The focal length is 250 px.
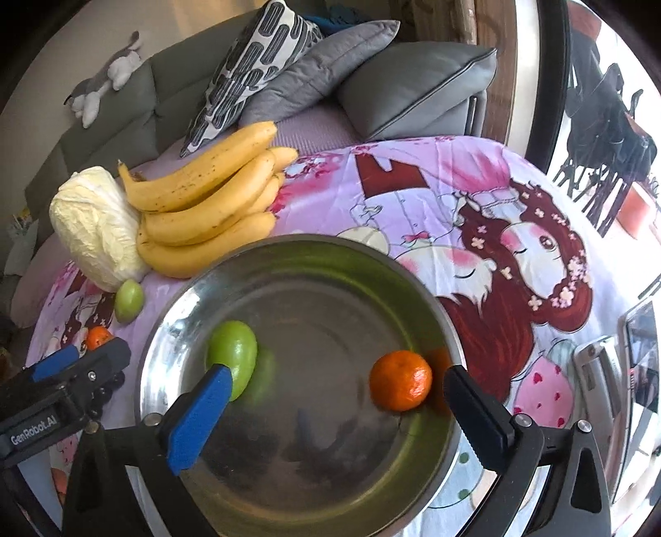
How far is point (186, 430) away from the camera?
0.212 feet

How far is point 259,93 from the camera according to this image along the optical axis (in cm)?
39.4

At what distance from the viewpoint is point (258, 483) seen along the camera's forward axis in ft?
0.429

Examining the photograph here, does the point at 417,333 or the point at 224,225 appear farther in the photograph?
the point at 224,225

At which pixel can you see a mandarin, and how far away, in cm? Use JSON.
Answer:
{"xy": [400, 381], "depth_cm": 13.0}

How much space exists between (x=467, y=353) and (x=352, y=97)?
19.07 inches

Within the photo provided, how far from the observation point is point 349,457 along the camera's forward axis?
0.447 feet

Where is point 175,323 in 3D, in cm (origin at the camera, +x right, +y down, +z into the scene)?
(-13.7, 2.8, 18.5)

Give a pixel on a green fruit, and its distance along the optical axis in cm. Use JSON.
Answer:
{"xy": [231, 351], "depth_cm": 15.5}

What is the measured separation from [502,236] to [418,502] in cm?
23.0

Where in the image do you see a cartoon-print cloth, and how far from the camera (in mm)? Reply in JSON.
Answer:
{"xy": [475, 198], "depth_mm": 241}

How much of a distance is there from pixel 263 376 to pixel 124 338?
0.197 m

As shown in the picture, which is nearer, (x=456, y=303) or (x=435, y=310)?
(x=435, y=310)

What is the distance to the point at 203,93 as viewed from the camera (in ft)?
1.227

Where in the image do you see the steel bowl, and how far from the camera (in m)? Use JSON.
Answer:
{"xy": [430, 306], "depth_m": 0.152}

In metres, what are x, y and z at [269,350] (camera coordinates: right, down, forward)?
(-0.050, 0.045, 0.186)

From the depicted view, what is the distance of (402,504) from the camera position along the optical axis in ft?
0.314

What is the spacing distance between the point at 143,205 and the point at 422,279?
279 millimetres

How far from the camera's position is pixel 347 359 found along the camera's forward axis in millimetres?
174

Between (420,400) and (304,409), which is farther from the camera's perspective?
(304,409)

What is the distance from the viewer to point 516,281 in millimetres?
176
